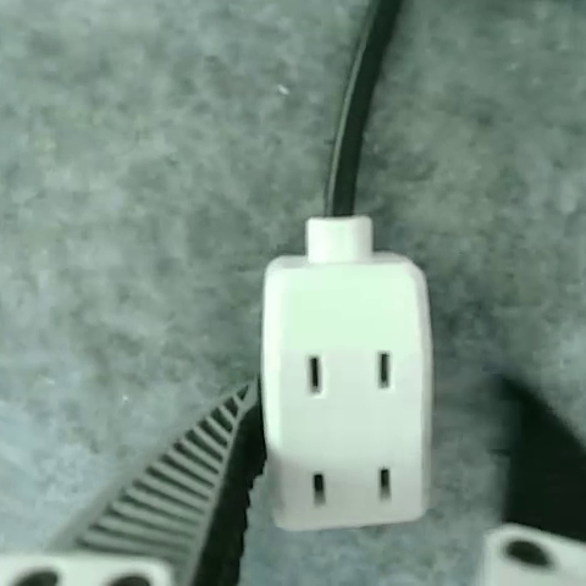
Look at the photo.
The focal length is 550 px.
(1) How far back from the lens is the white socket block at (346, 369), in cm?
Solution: I'd estimate 9.3 cm.
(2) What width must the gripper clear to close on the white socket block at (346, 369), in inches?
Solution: I'd put it at 1.1 in.
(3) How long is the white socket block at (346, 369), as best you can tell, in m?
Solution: It's 0.055 m long.
